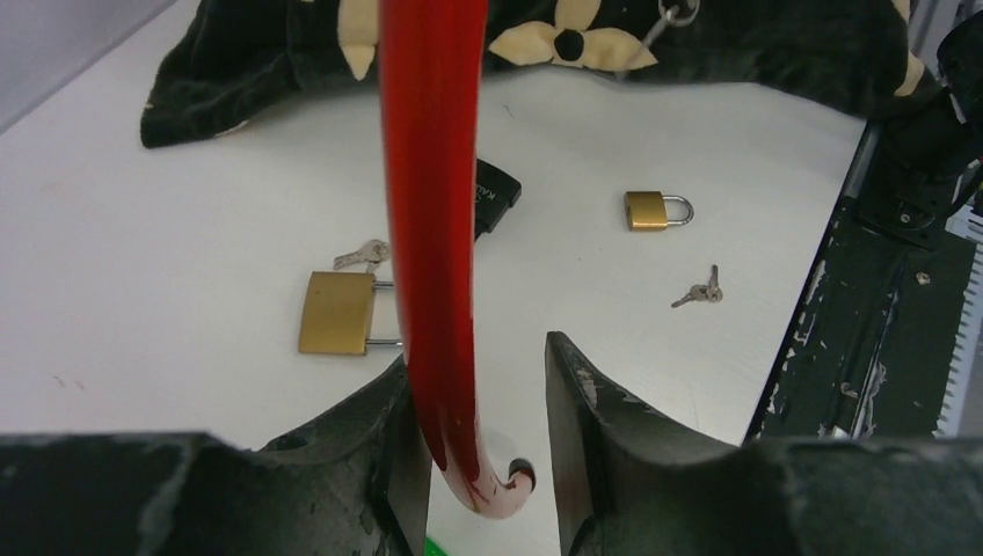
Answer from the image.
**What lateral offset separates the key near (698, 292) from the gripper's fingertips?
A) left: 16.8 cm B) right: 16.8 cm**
B

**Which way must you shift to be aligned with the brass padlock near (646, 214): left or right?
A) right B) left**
A

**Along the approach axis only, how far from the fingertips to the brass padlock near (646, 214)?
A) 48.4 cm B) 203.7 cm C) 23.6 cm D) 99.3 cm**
C

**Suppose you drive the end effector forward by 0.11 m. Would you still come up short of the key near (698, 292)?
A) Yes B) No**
A

